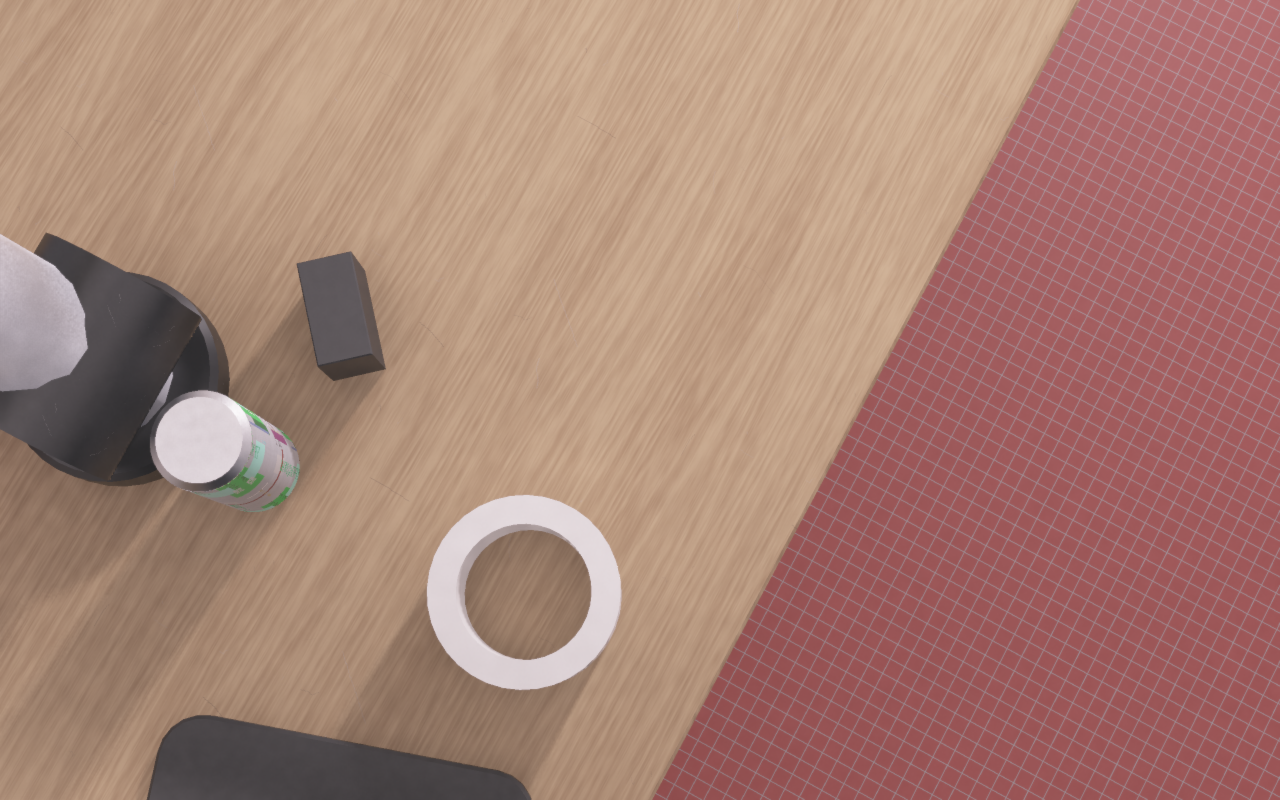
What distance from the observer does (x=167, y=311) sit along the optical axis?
920 mm

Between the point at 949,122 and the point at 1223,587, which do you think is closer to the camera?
the point at 949,122

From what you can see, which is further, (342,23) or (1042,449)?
(1042,449)

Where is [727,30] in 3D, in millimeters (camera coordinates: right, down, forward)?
(54, -228, 1064)

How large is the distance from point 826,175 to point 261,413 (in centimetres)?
36.9

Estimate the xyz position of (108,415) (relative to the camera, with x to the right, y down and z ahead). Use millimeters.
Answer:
(-280, 8, 912)

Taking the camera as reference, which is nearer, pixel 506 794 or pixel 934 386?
pixel 506 794

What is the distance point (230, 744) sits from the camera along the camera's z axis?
991 millimetres

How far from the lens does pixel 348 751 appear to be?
3.250ft

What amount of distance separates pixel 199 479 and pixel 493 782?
24.8 cm

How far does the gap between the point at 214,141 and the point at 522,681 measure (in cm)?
38.2

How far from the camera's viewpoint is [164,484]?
1024 mm

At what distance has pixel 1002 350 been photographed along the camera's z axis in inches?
67.42

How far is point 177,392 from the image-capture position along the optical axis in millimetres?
996

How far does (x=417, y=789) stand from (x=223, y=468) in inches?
8.99

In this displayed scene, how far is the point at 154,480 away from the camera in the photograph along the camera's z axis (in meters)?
1.018

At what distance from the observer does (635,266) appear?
1042 millimetres
